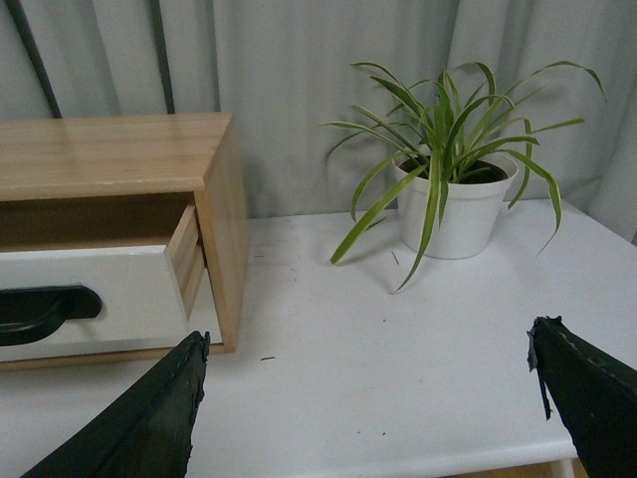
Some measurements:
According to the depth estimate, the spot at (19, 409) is 399 mm from the camera.
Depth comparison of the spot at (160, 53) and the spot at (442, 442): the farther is the spot at (160, 53).
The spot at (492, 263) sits 611 mm from the camera.
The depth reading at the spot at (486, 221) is 597 mm.
